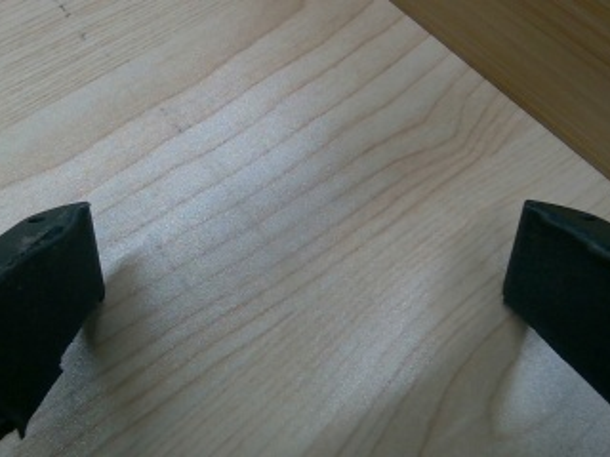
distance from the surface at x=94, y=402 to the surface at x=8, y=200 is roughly 55 mm
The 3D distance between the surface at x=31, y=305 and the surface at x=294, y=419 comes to 54 mm.
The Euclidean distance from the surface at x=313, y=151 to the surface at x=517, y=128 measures 57 mm.
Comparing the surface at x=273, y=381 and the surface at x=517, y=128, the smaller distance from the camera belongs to the surface at x=273, y=381.
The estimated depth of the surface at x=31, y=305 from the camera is 59 mm.
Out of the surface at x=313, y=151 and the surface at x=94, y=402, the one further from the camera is the surface at x=313, y=151.
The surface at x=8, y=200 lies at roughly 98 mm from the camera.
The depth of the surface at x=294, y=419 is 85 mm.
